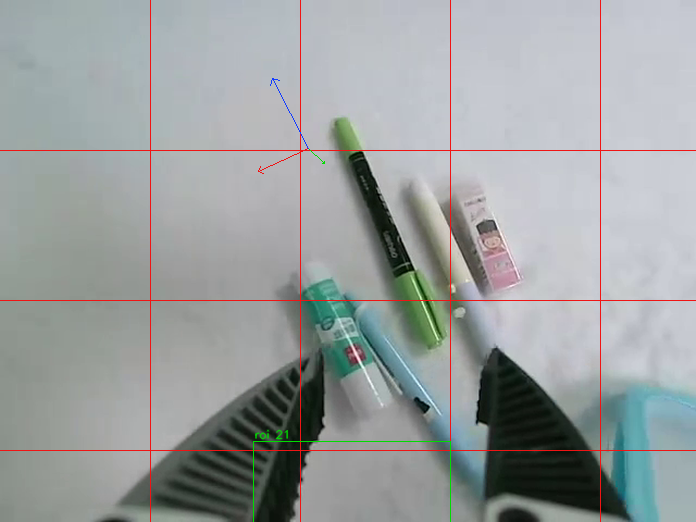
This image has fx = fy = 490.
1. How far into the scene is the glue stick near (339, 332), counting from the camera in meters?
0.211
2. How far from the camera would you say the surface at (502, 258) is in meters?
0.222
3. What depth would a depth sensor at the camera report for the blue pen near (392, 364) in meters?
0.221
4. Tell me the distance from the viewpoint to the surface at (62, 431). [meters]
0.230
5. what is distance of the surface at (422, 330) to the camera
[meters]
0.220
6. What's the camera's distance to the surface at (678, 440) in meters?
0.224
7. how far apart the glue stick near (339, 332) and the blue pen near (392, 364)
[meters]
0.030
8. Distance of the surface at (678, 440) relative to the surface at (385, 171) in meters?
0.182
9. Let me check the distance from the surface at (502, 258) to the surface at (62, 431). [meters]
0.217
